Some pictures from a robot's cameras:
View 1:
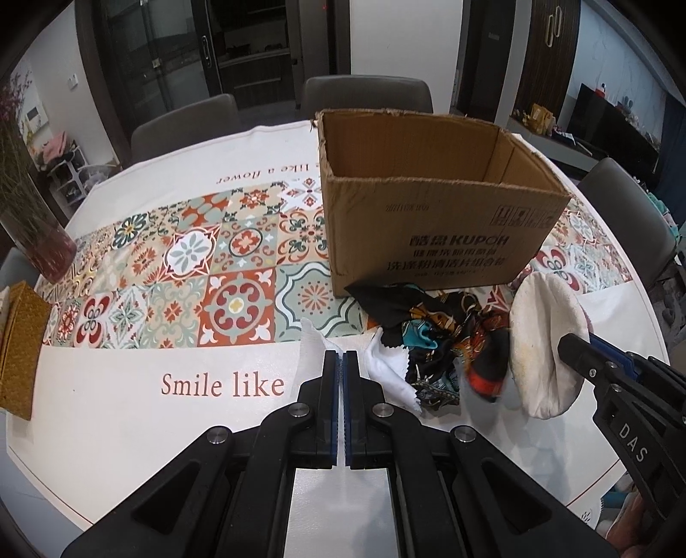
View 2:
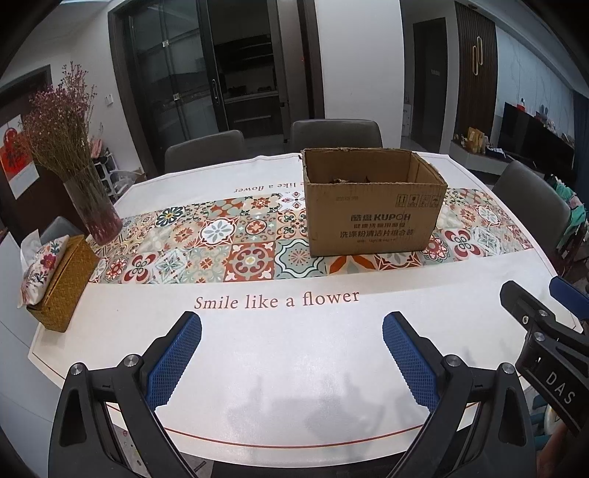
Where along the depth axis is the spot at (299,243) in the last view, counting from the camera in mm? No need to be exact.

452 mm

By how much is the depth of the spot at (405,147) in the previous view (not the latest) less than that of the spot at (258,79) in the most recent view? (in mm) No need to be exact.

2638 mm

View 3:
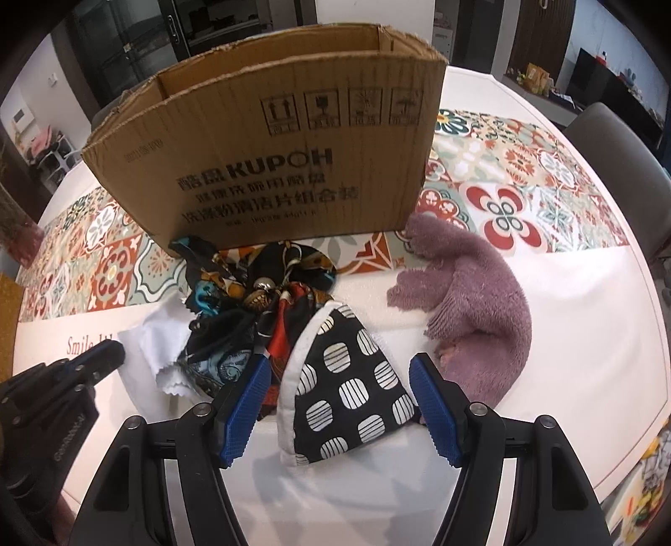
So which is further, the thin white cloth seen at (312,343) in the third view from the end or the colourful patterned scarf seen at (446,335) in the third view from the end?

The thin white cloth

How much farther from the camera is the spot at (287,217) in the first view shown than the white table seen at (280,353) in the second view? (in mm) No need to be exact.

74 mm

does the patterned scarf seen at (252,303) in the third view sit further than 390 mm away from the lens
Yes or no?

No

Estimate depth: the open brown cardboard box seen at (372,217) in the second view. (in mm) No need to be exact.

345 mm

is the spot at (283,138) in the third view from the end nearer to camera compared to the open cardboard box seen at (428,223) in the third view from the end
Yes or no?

No

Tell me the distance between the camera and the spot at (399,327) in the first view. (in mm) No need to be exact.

243 mm

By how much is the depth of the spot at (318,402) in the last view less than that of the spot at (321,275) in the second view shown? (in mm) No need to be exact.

257 mm

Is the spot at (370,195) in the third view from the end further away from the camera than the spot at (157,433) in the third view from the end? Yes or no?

No

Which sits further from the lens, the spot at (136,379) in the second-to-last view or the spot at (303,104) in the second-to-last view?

The spot at (303,104) in the second-to-last view

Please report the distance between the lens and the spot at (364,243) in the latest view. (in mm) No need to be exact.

220 mm

